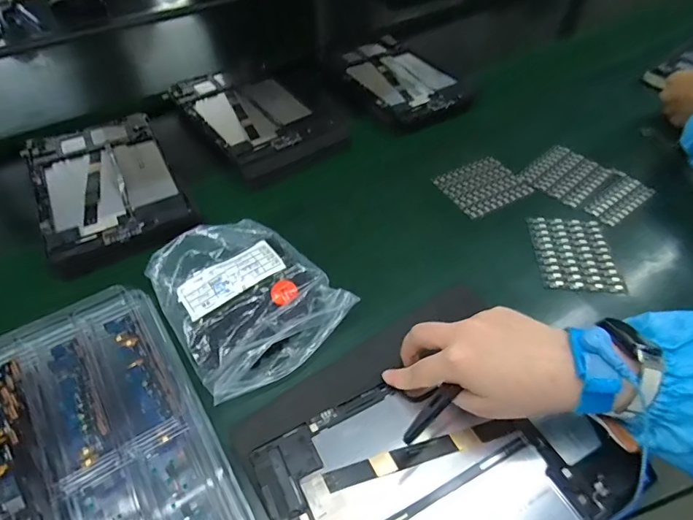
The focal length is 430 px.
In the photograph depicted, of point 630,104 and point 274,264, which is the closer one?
point 274,264

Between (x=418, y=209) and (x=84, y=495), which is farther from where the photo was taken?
(x=418, y=209)

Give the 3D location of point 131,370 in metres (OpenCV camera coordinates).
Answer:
(-0.171, 0.088, 0.345)

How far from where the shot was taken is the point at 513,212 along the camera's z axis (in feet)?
1.66

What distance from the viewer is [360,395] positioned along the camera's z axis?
0.34 metres

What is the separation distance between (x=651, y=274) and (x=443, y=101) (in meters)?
0.34

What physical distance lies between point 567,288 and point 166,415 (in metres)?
0.39

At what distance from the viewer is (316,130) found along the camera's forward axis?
1.872ft

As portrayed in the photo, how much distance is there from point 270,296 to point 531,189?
0.34 meters

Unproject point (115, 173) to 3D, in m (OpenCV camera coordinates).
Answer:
(-0.275, -0.103, 0.518)

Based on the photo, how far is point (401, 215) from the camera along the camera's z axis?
0.51 metres

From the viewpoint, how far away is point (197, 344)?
383mm

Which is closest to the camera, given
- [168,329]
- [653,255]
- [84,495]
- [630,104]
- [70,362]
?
[84,495]

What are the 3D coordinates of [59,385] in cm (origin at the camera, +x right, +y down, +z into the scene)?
(-22.0, 9.6, 33.3)

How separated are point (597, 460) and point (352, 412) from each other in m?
0.17

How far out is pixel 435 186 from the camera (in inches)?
21.15

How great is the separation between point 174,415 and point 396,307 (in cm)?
22.4

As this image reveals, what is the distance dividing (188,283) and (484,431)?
0.923 feet

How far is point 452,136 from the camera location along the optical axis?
60.1cm

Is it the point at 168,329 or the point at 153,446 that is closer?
the point at 153,446

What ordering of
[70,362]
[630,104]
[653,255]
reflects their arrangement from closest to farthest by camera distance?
[70,362], [653,255], [630,104]

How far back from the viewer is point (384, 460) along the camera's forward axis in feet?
1.00

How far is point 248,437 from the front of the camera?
1.070ft
